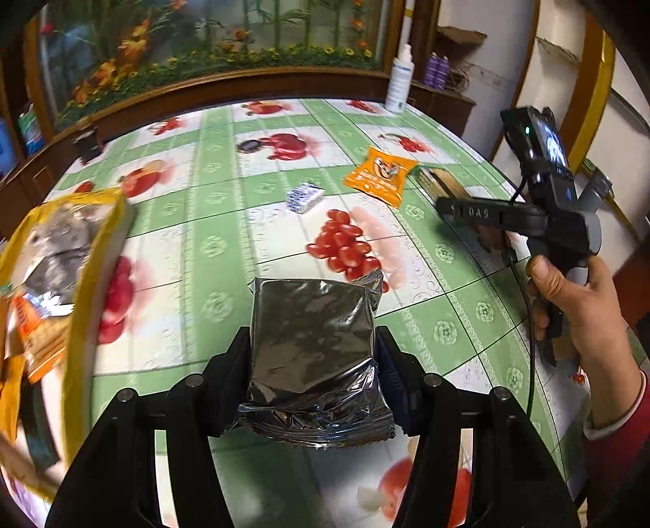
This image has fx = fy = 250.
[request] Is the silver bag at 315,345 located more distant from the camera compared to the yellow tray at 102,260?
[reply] Nope
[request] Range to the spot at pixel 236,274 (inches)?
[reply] 7.2 inches
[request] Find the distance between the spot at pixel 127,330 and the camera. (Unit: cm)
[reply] 14.5 centimeters
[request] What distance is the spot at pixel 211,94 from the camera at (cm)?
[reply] 83.4 centimeters
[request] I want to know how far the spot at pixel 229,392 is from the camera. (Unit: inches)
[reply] 3.0 inches
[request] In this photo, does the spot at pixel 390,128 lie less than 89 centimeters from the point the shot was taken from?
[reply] Yep
